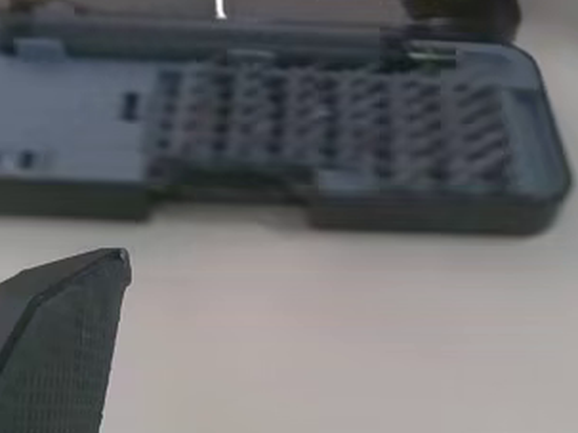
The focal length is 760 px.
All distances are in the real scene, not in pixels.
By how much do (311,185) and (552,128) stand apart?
0.266 feet

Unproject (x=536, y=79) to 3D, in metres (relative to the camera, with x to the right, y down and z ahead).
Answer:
(0.083, -0.046, 0.249)

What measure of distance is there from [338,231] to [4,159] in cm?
9.7

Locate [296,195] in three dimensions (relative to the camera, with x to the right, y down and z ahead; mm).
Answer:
(2, -6, 217)

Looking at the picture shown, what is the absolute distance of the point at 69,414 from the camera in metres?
0.081

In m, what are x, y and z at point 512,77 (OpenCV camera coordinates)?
(0.074, -0.046, 0.248)

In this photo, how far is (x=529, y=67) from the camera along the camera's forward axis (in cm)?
25.2

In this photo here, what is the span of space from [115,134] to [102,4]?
83 millimetres

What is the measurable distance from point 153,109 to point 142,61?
25mm

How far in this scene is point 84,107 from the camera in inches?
9.11

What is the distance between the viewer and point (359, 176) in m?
0.216

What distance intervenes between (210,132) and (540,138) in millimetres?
101

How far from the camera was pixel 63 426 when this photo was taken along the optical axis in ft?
0.261

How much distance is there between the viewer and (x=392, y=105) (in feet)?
0.777

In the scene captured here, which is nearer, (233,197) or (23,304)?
(23,304)

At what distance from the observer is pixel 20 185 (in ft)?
0.700

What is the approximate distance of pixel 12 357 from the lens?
2.72 inches

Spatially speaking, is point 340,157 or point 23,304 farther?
point 340,157

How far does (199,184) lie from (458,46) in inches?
4.15

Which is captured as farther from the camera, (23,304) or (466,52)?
(466,52)

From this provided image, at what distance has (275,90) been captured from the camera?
9.42 inches
